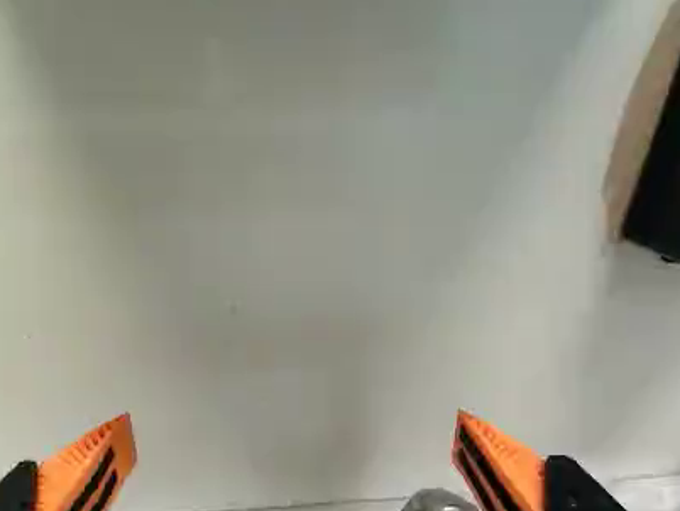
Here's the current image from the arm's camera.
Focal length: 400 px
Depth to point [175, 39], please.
Estimated at 20.7 centimeters.
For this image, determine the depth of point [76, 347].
The camera is 24.9 centimeters from point [76, 347].
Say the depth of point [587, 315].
Approximately 31.0 centimeters.
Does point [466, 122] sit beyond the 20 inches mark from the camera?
no
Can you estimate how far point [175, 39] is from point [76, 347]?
I'd say 19.5 centimeters.
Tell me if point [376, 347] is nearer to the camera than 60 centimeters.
yes
